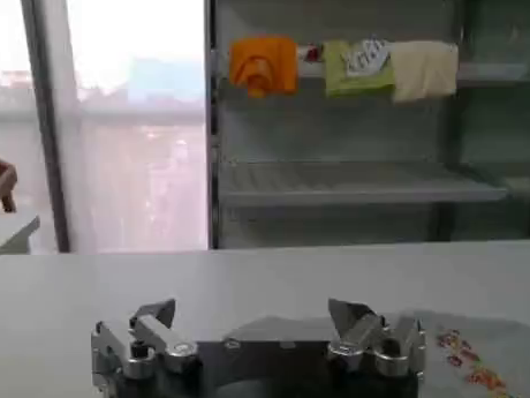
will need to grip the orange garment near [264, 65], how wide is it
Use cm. approx. 18.2 cm
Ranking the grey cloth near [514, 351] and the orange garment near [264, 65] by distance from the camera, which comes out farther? the orange garment
